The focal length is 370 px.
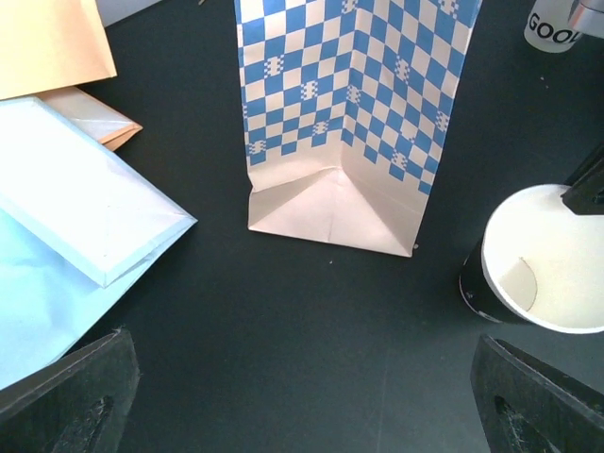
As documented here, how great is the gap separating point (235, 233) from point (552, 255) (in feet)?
0.833

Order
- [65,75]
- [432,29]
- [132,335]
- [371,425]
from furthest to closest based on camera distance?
[65,75]
[132,335]
[371,425]
[432,29]

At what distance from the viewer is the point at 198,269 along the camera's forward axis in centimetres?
33.2

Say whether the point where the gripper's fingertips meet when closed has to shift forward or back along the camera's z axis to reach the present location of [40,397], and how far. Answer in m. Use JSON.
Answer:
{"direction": "back", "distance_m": 0.034}

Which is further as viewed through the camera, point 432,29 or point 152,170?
point 152,170

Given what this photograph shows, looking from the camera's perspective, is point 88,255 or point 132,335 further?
point 132,335

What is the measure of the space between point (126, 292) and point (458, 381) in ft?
0.935

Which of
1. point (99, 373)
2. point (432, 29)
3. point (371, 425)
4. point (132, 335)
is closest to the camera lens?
point (99, 373)

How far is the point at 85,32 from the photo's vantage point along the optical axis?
1.180 feet

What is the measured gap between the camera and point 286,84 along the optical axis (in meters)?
0.214

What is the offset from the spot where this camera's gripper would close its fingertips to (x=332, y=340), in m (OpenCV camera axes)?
(0.023, 0.058, 0.206)

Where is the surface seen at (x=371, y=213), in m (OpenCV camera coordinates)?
(0.058, -0.013, 0.317)

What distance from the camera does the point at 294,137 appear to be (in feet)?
0.841

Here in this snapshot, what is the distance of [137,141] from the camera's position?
0.401m

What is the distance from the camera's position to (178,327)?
30.8 centimetres

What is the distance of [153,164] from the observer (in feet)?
1.269

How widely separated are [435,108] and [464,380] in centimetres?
21.0

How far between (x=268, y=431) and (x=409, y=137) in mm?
230

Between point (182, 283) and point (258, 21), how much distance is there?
0.228 metres

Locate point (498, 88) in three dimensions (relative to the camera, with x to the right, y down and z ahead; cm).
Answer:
(23.1, -16.6, 43.3)

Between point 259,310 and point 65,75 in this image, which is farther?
point 65,75

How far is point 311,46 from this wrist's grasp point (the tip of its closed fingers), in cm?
17.0

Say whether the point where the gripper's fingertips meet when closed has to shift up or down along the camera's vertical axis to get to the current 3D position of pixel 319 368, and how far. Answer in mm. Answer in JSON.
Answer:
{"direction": "down", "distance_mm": 77}

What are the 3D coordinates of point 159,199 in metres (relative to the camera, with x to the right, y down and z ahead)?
(-0.133, -0.027, 0.342)

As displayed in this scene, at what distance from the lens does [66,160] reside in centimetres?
32.3

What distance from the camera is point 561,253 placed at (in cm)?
24.4

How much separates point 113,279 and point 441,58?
0.260 m
